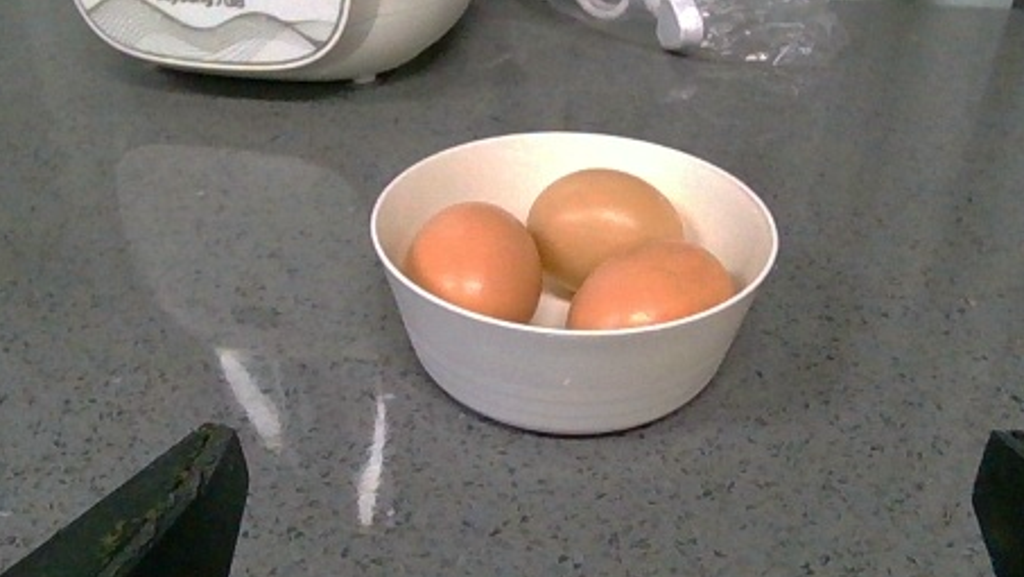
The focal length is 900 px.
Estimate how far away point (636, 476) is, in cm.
23.8
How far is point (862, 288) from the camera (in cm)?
31.9
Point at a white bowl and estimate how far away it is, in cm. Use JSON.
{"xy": [543, 376], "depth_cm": 22.7}
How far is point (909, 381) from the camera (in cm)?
27.4
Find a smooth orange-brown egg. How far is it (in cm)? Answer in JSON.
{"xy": [593, 216], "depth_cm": 28.0}
